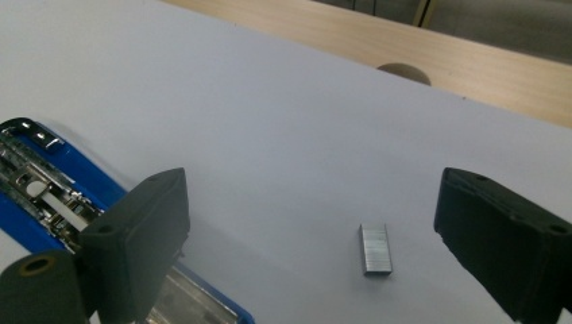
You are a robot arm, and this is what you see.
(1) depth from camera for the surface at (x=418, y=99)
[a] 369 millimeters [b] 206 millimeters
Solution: b
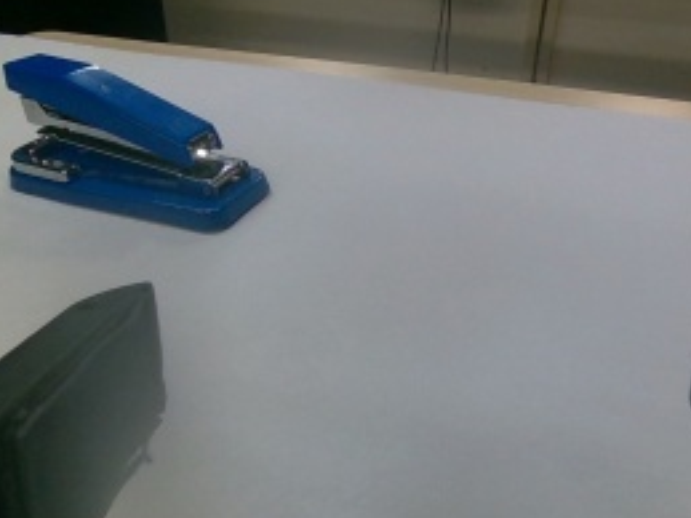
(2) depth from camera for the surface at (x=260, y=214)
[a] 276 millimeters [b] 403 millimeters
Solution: a
